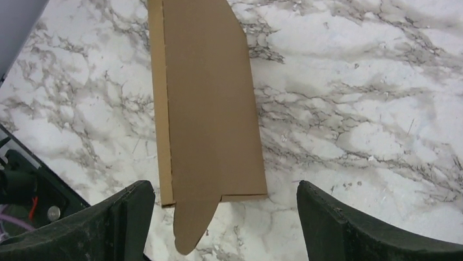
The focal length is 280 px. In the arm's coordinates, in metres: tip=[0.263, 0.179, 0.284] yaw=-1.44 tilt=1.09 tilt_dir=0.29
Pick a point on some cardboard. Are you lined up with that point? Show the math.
Cardboard: pixel (208, 140)
Spot straight below the gripper: (287, 197)
Offset right in the picture ≈ -0.045 m
Offset up in the picture ≈ 0.046 m
Picture right, in the arm's axes = (cos(yaw), sin(yaw)) = (cos(-1.44), sin(-1.44)) = (0.130, -0.991)
Picture up, in the arm's axes = (-sin(yaw), cos(yaw)) = (0.991, 0.130)
Move = offset right × picture right + offset up × picture up = -0.045 × (0.130, -0.991) + 0.046 × (0.991, 0.130) = (0.040, 0.051) m
Goal = tip + move = (0.263, 0.179) + (0.040, 0.051) = (0.303, 0.230) m
Length of the move = √(0.040² + 0.051²) = 0.065 m
Lined up (within 0.02 m)? 0.065 ≥ 0.02, so no
